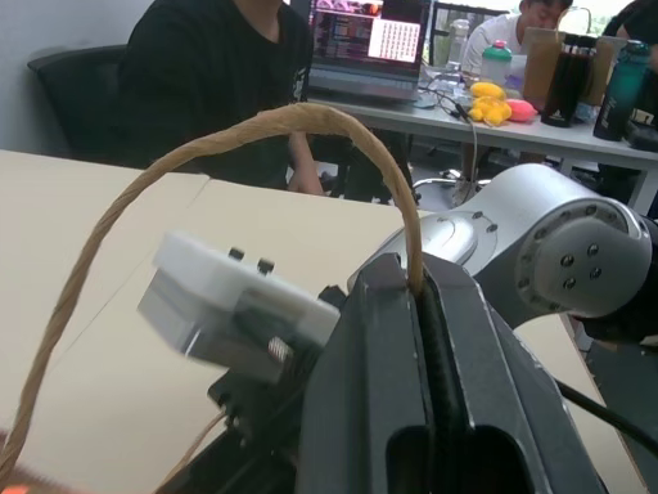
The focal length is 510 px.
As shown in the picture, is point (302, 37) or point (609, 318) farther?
point (302, 37)

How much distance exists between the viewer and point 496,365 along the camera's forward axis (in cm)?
6.5

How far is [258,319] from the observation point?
14.9 centimetres

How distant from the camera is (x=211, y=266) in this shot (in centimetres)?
14.1

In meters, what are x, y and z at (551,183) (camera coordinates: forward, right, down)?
(0.229, 0.103, -0.029)

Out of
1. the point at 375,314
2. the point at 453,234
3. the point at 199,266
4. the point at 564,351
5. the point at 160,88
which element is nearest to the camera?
the point at 375,314

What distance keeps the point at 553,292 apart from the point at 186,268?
167 mm

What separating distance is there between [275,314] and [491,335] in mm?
91

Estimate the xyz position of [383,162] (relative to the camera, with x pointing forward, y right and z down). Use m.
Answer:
(0.086, 0.009, -0.014)

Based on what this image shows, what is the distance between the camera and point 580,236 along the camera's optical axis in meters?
0.22

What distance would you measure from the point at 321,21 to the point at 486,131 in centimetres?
50.5

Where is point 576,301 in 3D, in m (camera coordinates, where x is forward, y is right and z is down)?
(0.236, 0.117, 0.026)

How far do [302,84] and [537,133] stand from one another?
49.8 centimetres

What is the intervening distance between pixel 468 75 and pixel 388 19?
311 millimetres

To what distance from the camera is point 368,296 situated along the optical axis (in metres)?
0.07

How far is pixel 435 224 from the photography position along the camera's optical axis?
255 mm

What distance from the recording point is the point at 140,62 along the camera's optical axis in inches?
34.19

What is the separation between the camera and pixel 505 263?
0.22 m

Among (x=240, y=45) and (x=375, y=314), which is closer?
(x=375, y=314)

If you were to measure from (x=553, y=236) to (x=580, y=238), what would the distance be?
0.01 metres

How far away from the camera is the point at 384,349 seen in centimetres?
6.6

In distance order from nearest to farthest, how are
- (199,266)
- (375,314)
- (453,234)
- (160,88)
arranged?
(375,314)
(199,266)
(453,234)
(160,88)

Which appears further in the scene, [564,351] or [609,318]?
[564,351]
